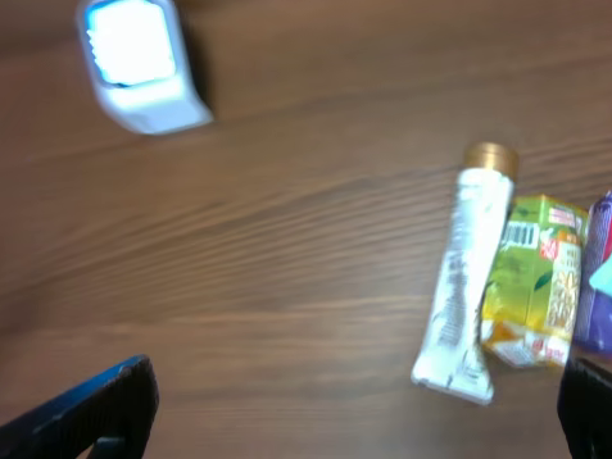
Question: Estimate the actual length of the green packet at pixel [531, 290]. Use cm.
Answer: Estimated 13.7cm.

